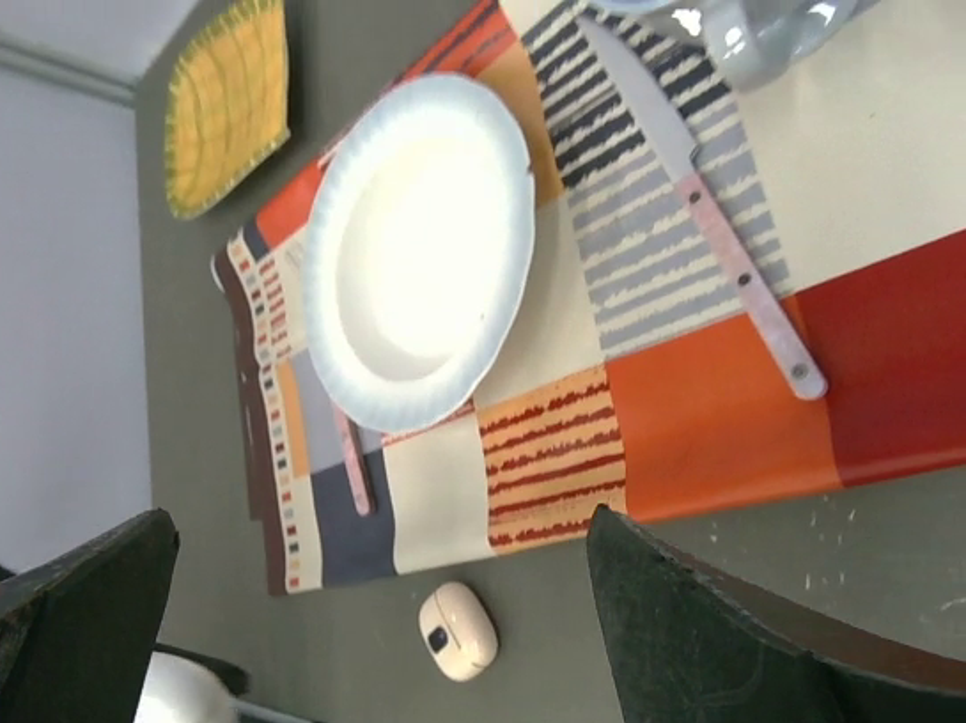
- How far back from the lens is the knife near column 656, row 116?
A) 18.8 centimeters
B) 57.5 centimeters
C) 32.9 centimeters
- C)
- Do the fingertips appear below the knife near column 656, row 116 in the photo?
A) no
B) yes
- B)
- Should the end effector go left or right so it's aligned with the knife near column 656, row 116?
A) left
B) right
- B)
